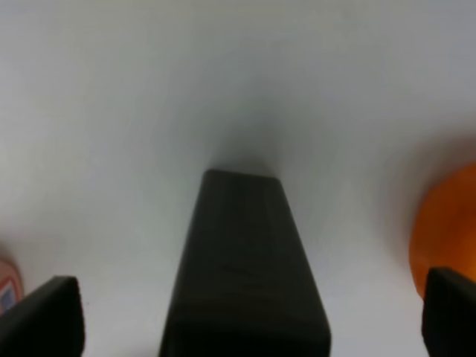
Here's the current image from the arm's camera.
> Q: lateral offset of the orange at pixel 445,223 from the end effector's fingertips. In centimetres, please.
Right by 7 cm
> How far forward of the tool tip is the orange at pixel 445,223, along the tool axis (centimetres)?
Approximately 5 cm
